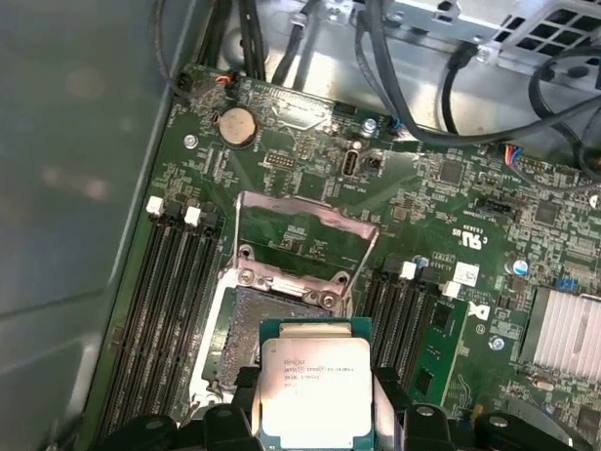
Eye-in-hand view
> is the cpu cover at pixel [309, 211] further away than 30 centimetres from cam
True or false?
False
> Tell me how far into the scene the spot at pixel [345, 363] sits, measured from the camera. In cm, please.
14.9
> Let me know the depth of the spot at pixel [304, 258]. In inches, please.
8.5
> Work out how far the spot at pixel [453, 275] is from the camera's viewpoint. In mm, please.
216
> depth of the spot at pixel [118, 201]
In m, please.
0.193
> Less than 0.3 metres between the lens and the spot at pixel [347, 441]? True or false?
True
